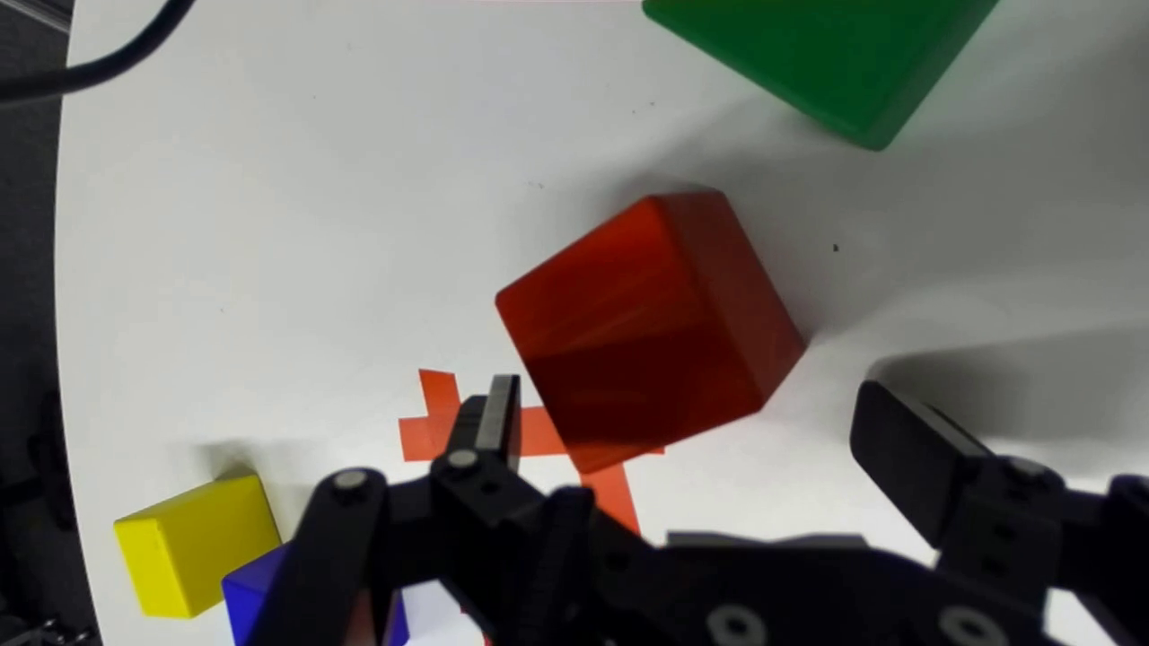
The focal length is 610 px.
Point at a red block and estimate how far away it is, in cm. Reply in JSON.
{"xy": [648, 321], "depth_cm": 12.8}
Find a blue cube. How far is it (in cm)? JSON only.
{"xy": [249, 581], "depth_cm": 24.9}
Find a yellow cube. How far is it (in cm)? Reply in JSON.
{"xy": [205, 532], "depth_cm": 29.0}
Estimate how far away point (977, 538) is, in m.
0.088
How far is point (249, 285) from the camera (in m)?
0.289
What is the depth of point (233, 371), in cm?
31.1
